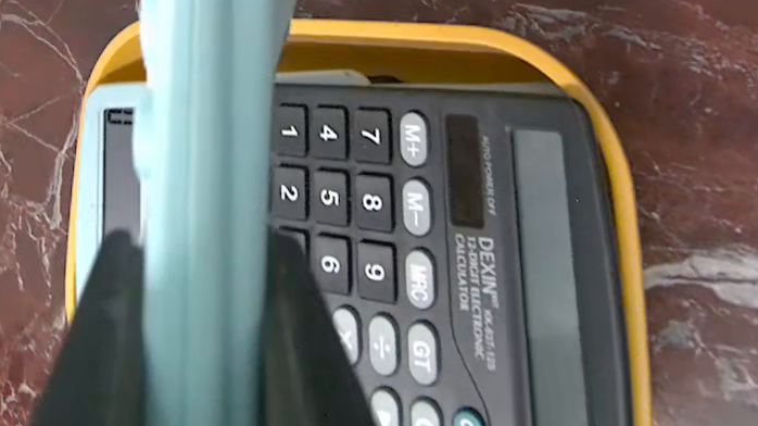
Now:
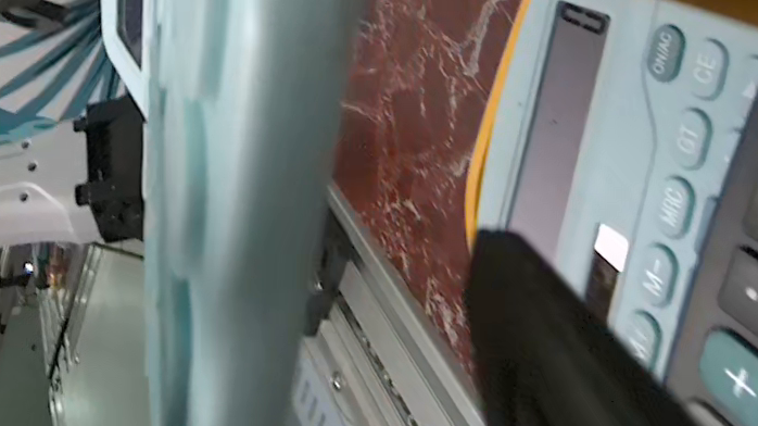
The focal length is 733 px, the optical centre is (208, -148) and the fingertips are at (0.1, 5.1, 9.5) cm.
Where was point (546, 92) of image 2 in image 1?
[109, 185]
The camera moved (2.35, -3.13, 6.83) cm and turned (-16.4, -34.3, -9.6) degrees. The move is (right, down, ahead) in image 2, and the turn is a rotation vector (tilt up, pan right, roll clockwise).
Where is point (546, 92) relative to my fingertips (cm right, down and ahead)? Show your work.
Same point in image 1: (109, 185)
Lens distortion: small, but non-square pixels can throw off triangulation
Depth by eye ≈ 27.9 cm
Right of the camera ≈ 12.9 cm
Down from the camera ≈ 8.5 cm
From the fingertips = (right, down, depth) - fingertips = (12.9, 8.5, 27.9) - (0.1, 5.1, 9.5) = (12.8, 3.4, 18.4) cm
Between the fingers? no
